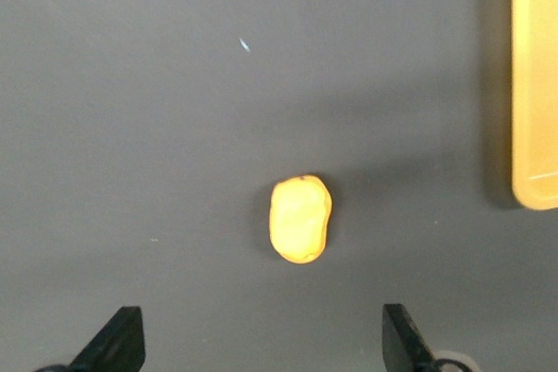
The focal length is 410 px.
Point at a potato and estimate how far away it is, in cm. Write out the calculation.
Pixel: (302, 199)
Edges: (295, 263), (303, 176)
Span in pixels = √((303 − 295)² + (263 − 176)²) = 87 px
Real span ≈ 8.8 cm
Depth = focal length × real span / span in pixels = 410 × 8.8 / 87 = 41.5 cm
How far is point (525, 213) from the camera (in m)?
0.454
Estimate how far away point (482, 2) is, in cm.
37.5
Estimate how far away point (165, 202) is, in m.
0.429
